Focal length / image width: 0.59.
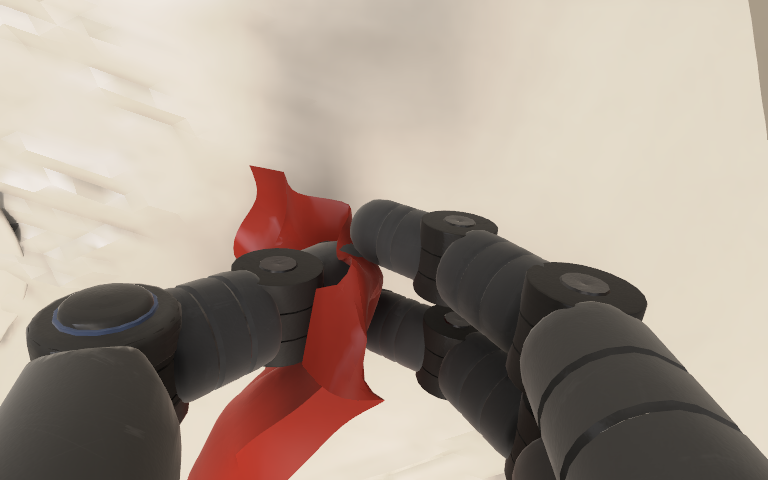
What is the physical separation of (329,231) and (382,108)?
0.326ft

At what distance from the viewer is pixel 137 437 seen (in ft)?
0.220

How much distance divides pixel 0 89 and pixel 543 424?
0.287 metres

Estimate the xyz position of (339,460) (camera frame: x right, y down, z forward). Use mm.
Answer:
(-31, 156, 323)

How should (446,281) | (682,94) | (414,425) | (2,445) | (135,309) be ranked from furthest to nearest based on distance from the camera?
(414,425)
(682,94)
(446,281)
(135,309)
(2,445)

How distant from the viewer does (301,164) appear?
0.806ft

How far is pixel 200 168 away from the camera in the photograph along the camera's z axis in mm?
247

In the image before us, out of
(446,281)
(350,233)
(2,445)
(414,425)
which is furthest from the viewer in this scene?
(414,425)

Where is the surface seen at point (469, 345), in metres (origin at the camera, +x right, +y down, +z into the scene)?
(0.023, 0.029, 0.125)

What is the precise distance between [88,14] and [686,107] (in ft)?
0.986

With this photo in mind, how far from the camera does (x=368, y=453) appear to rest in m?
0.320

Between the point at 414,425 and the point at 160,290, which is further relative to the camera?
the point at 414,425

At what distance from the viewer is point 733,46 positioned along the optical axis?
0.738 feet

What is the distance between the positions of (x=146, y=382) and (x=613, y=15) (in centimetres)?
24.6

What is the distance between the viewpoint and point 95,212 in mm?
252

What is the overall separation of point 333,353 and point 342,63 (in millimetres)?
164

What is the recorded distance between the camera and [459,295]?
11.0 cm

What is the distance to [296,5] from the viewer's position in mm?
218

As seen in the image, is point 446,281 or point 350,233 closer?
point 446,281

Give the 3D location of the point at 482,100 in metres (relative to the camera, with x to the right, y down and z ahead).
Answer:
(0.050, -0.072, 0.234)

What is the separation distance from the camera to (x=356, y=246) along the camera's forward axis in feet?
0.462

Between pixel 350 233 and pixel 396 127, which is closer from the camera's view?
pixel 350 233
